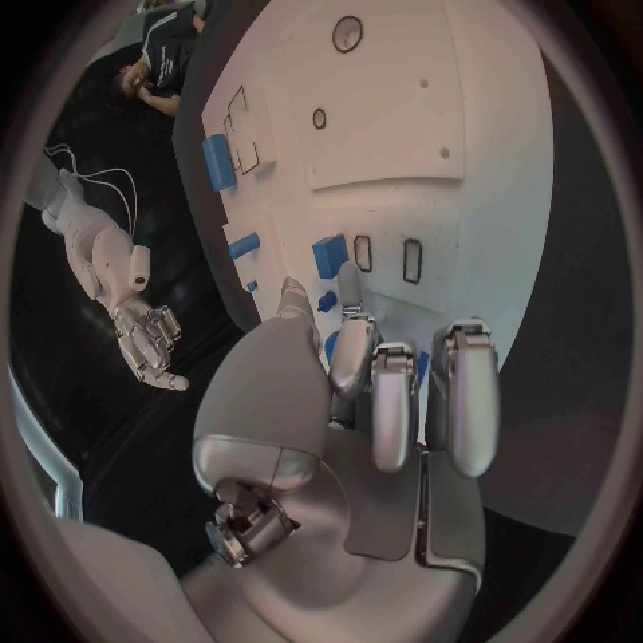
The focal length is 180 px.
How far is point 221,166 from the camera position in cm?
17.3

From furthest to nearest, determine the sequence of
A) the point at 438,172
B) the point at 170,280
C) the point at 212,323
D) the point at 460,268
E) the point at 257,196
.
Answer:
the point at 212,323
the point at 170,280
the point at 257,196
the point at 460,268
the point at 438,172

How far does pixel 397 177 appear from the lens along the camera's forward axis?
0.294 feet

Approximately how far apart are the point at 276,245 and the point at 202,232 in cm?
38.8

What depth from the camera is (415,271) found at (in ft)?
0.369

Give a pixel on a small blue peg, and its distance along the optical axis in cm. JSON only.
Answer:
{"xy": [330, 253], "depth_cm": 13.0}

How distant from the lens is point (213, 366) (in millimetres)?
943

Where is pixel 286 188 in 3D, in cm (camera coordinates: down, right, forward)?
(-10.5, -3.8, 15.8)

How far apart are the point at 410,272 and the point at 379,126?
7.8 cm

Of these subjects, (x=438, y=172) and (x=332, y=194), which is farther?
(x=332, y=194)

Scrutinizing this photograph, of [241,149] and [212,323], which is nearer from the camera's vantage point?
[241,149]

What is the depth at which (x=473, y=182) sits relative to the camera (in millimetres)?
68

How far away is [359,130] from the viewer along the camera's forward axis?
0.291 ft

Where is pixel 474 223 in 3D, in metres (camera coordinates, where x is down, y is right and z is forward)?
(-0.045, 0.086, 0.077)

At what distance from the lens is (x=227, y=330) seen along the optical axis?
3.709 ft

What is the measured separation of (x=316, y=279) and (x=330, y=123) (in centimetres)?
12.2

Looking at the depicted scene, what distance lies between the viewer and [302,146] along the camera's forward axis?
118 millimetres
